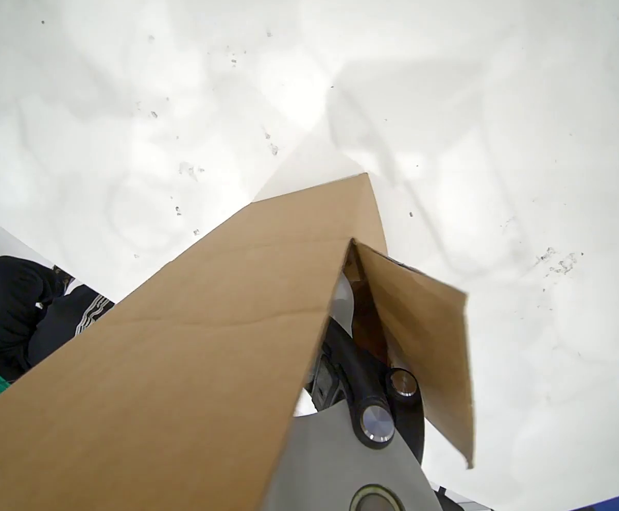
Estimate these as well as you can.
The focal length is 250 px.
| the spot at column 367, row 10 observed depth | 0.110 m |
| the spot at column 122, row 206 observed depth | 0.194 m |
| the spot at column 315, row 7 observed depth | 0.113 m |
| the spot at column 105, row 261 observed depth | 0.233 m |
| the spot at column 512, row 294 observed depth | 0.170 m |
| the spot at column 500, row 12 observed depth | 0.102 m |
| camera depth of the spot at column 14, row 129 | 0.173 m |
| 3D distance between the spot at column 500, row 12 and the spot at column 105, row 261 | 0.340 m |
